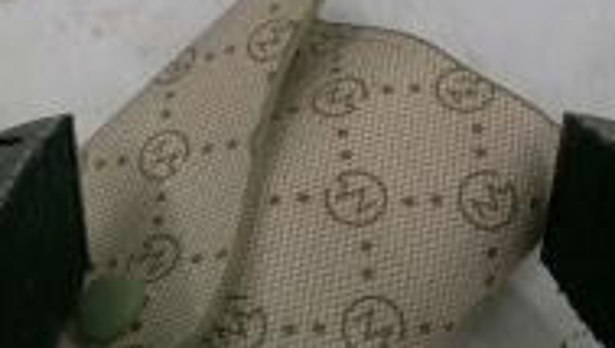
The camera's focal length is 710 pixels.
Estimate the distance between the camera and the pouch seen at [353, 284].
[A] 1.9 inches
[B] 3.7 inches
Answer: [B]
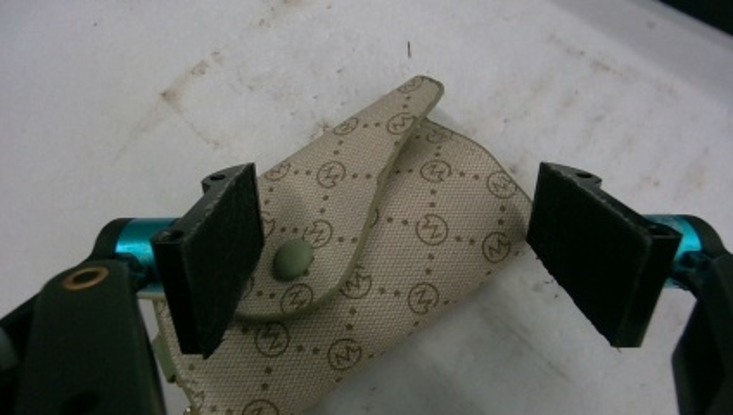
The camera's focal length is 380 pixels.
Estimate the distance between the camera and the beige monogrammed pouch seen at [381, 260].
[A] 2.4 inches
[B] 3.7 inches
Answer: [B]
